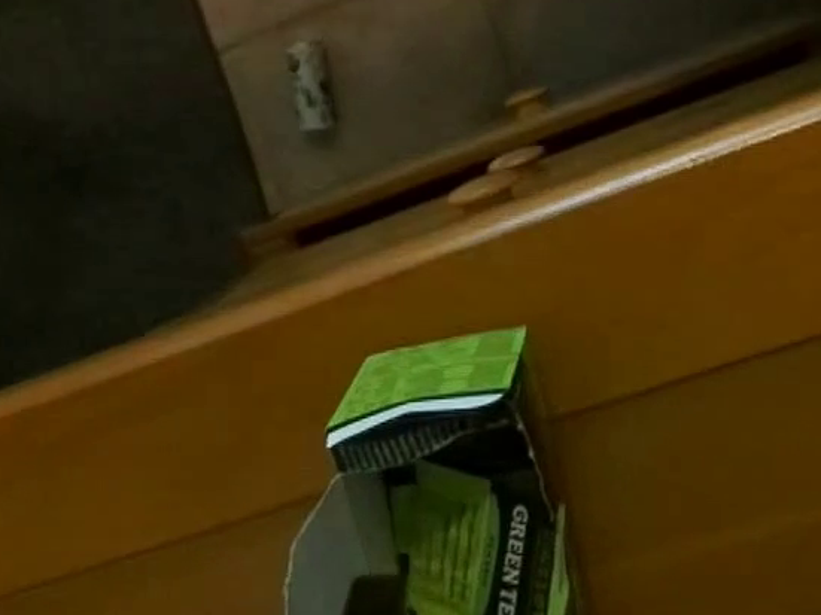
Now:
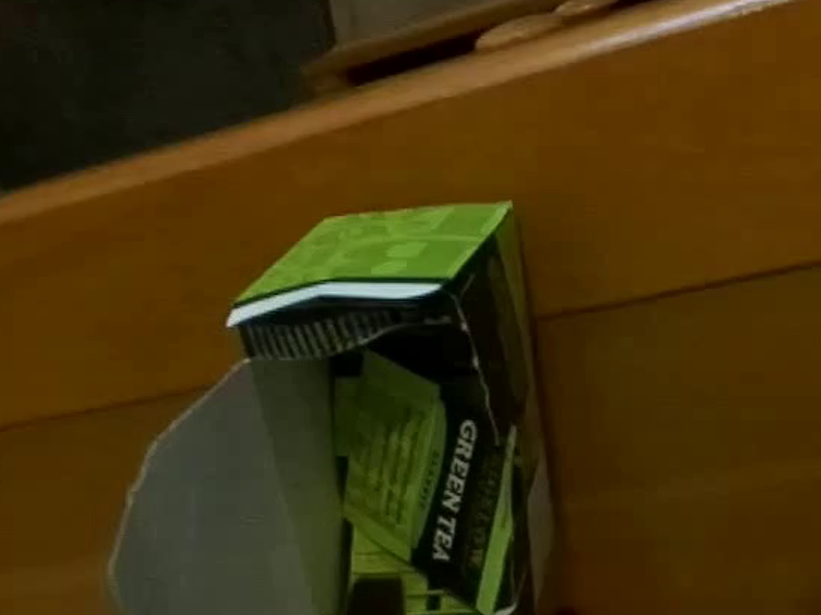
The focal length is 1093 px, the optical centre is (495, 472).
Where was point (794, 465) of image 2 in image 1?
[780, 517]
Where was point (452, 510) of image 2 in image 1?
[512, 583]
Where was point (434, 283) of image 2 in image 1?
[496, 393]
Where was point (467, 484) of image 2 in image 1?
[523, 559]
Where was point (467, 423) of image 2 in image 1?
[518, 508]
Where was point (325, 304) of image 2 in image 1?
[407, 420]
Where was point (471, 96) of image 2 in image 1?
[484, 246]
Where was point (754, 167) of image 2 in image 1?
[719, 279]
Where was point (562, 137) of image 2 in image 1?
[561, 271]
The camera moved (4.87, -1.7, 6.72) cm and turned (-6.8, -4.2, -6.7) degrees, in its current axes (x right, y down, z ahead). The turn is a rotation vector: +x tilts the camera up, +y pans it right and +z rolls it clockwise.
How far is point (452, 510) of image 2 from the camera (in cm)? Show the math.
In image 1: (512, 583)
Lens distortion: small
Without the rotation = (512, 583) rotated by (6.8, 4.2, 6.7) degrees = (586, 459)
Shift in x = 586 - 452 = 134 px
Pixels from centre = 586 - 495 = 91 px
Depth = (focal length * move right - pixels from centre * move ahead) / shift = (1093 * 4.87 - 91 * 6.72) / 134 = (5322.91 - 611.52) / 134 = 4711.39 / 134 = 35.2 cm
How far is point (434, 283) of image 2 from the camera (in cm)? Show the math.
In image 1: (496, 393)
Lens distortion: small
Without the rotation = (496, 393) rotated by (6.8, 4.2, 6.7) degrees = (594, 266)
Shift in x = 594 - 434 = 160 px
Pixels from centre = 594 - 495 = 99 px
Depth = (focal length * move right - pixels from centre * move ahead) / shift = (1093 * 4.87 - 99 * 6.72) / 160 = (5322.91 - 665.28) / 160 = 4657.63 / 160 = 29.1 cm
